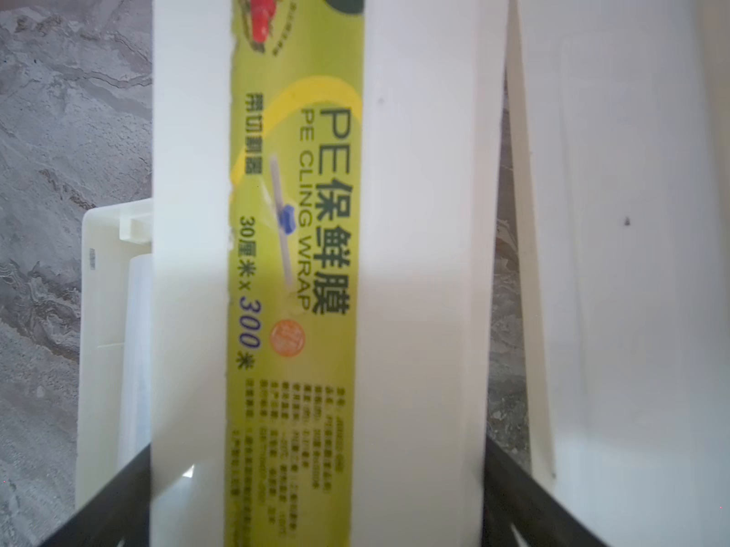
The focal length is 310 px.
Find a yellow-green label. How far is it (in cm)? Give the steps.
Pixel: (298, 59)
Opposite edges: (229, 272), (357, 274)
Span in pixels = √((357 − 229)² + (274 − 272)²) = 128 px
Actual span ≈ 2.8 cm
Distance from the camera = focal length × actual span ÷ span in pixels = 310 × 2.8 ÷ 128 = 6.8 cm
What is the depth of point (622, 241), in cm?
11.0
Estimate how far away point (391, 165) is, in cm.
6.4
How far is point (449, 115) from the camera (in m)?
0.062
